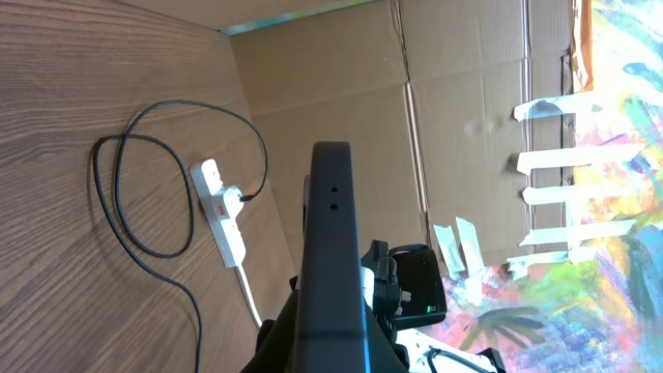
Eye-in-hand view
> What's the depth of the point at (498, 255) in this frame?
103.0 centimeters, roughly.
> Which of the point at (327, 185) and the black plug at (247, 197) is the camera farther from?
I think the black plug at (247, 197).
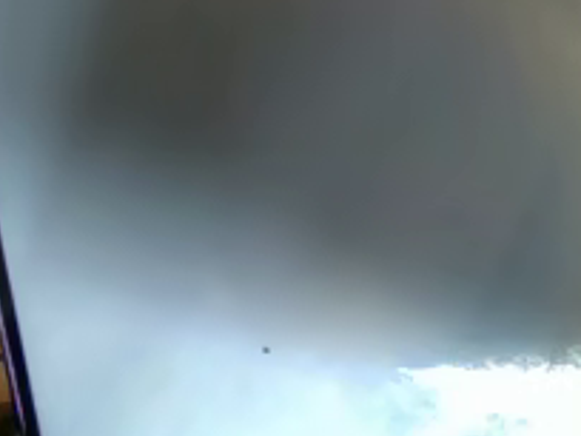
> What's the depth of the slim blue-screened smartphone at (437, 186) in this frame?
7.1 centimeters, roughly.
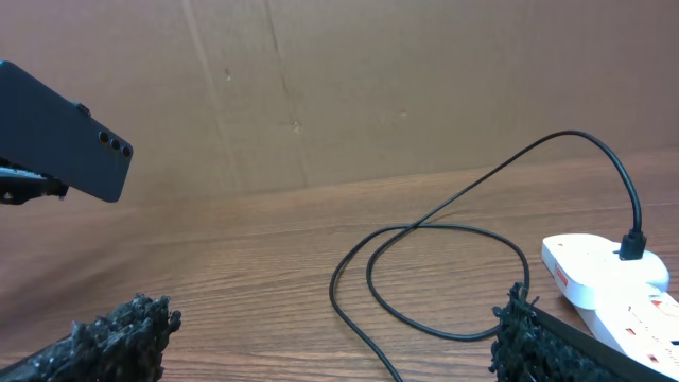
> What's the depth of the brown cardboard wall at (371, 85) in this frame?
57.5 centimeters, roughly.
